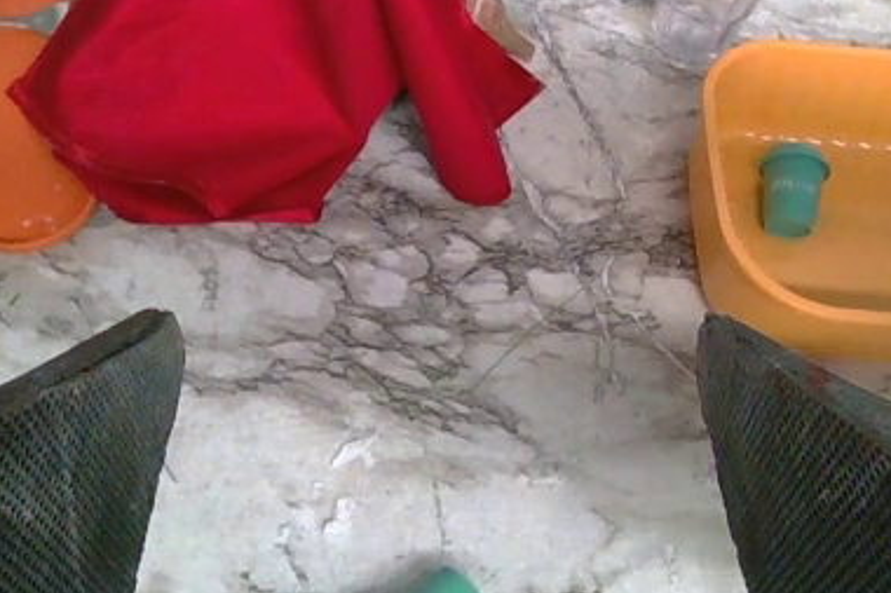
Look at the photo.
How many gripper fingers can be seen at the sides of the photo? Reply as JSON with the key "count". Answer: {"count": 2}
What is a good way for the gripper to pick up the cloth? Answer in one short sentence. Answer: Pinch a raised fold of the cloth and lift it slowly.
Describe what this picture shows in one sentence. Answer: A gripper is over a marble-patterned surface with a crumpled red cloth, an orange dish partly under it, and a yellow-orange tub holding a small teal cup-shaped item.
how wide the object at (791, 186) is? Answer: The breadth of the object at (791, 186) is about 0.029 meters.
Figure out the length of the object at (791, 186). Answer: Physically, the object at (791, 186) is about 0.050 meters in length.
